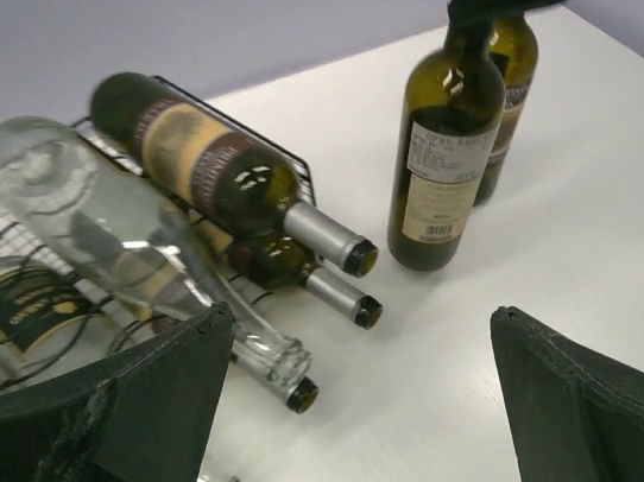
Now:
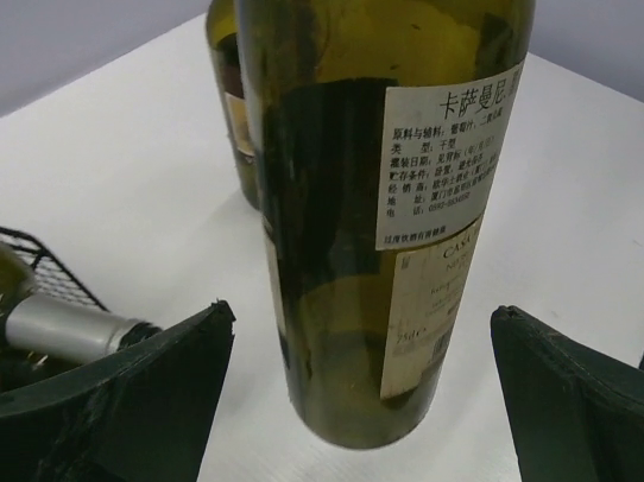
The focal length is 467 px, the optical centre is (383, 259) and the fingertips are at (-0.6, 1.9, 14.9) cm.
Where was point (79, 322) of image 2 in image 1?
[328, 227]
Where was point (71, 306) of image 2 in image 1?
[325, 216]
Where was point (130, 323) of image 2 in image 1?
[359, 238]
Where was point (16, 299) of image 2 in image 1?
[294, 200]
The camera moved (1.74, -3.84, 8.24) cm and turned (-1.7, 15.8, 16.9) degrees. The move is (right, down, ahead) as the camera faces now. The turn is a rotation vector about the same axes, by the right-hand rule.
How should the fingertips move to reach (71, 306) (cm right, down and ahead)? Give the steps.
Match in image 1: (325, 216)
Lens distortion: small
Without the rotation = (325, 216) rotated by (1.7, -15.8, -16.9) degrees = (174, 238)
Disparity in x = 174 - 71 = 103 px
Pixels from centre = 174 - 383 = -209 px
Depth = (focal length · move right - pixels from centre · move ahead) / disparity = (467 · 1.74 - (-209) · 8.24) / 103 = (812.58 - (-1722.16)) / 103 = 2534.74 / 103 = 24.6 cm
Right of the camera ≈ -16.6 cm
Down from the camera ≈ 2.5 cm
Offset = (right, down, depth) - fingertips = (-16.6, 2.5, 24.6) - (-0.6, 1.9, 14.9) = (-16.0, 0.6, 9.7) cm
If I closed now, would that point be between the fingertips? no
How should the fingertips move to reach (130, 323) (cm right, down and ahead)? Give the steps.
Match in image 1: (359, 238)
Lens distortion: small
Without the rotation = (359, 238) rotated by (1.7, -15.8, -16.9) degrees = (219, 251)
Disparity in x = 219 - 130 = 89 px
Pixels from centre = 219 - 383 = -164 px
Depth = (focal length · move right - pixels from centre · move ahead) / disparity = (467 · 1.74 - (-164) · 8.24) / 89 = (812.58 - (-1351.36)) / 89 = 2163.94 / 89 = 24.3 cm
Right of the camera ≈ -13.3 cm
Down from the camera ≈ 3.4 cm
Offset = (right, down, depth) - fingertips = (-13.3, 3.4, 24.3) - (-0.6, 1.9, 14.9) = (-12.7, 1.5, 9.4) cm
If I closed now, would that point be between the fingertips? no
